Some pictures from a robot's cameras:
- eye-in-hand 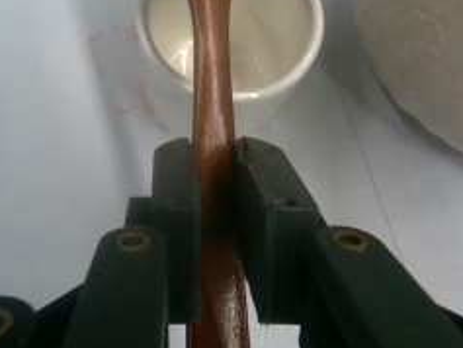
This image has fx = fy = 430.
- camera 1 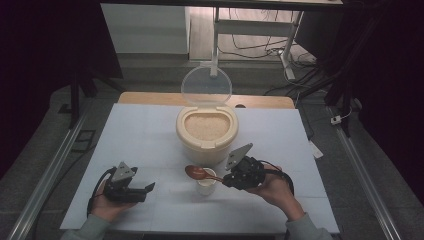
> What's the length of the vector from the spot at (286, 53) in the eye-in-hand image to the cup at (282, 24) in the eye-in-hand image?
0.012 m
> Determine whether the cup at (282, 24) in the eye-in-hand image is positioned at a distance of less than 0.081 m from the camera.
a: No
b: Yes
a
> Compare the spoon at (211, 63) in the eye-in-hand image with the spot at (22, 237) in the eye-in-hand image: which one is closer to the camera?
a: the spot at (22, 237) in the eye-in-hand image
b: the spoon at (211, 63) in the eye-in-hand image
b
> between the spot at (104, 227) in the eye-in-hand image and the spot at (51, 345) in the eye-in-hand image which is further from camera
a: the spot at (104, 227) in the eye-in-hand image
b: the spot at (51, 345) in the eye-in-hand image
a
